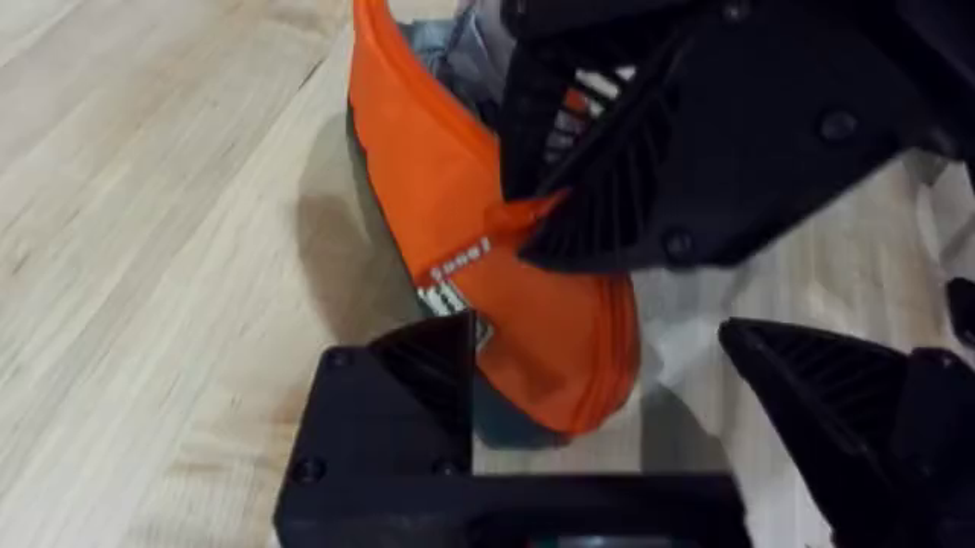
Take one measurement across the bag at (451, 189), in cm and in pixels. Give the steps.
True size: about 18.8 cm
Edges: (353, 54), (614, 412)
Size in pixels = sqrt((614 - 353)^2 + (412 - 54)^2) = 443 px
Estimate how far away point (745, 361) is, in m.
0.184
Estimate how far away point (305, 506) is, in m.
0.116
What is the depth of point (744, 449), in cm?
26.0
